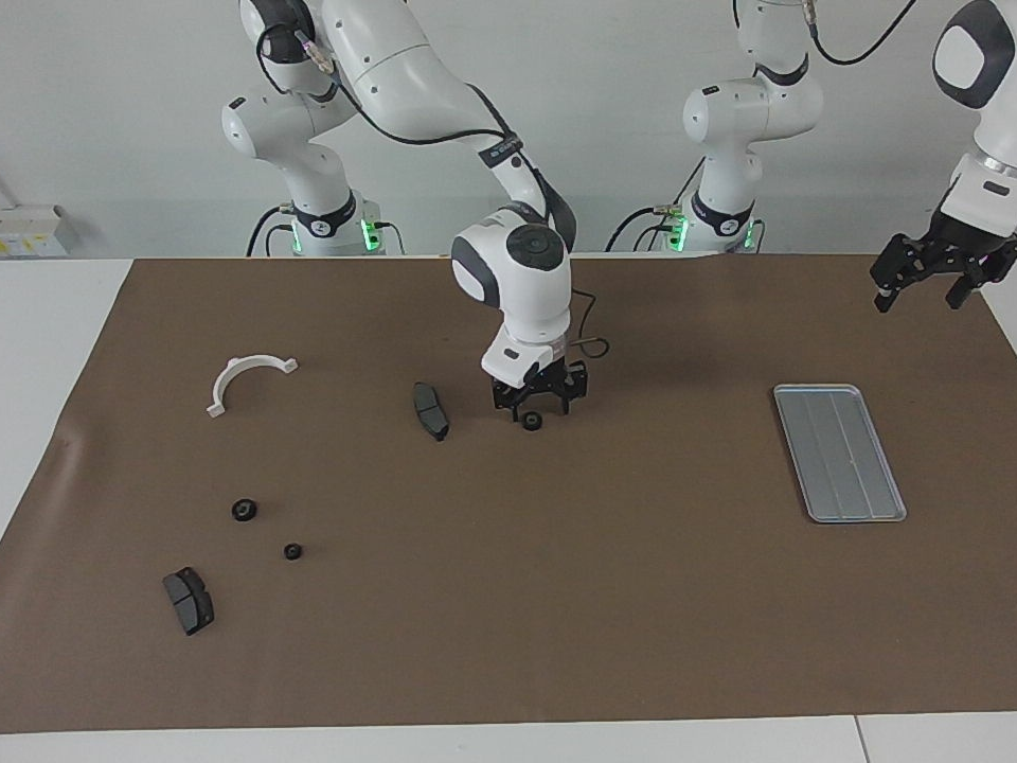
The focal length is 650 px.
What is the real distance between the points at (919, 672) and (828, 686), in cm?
12.3
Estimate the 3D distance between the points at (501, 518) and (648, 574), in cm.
21.8
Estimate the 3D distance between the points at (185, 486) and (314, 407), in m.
0.213
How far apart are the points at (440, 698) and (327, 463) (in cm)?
37.7
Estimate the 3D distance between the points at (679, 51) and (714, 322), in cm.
80.9
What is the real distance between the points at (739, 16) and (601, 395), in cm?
66.7
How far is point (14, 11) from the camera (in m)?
1.429
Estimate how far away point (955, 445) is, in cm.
102.2
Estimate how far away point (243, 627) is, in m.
0.838
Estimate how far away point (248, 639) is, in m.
0.829
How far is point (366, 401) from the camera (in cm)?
104.4
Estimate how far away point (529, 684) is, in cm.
80.4
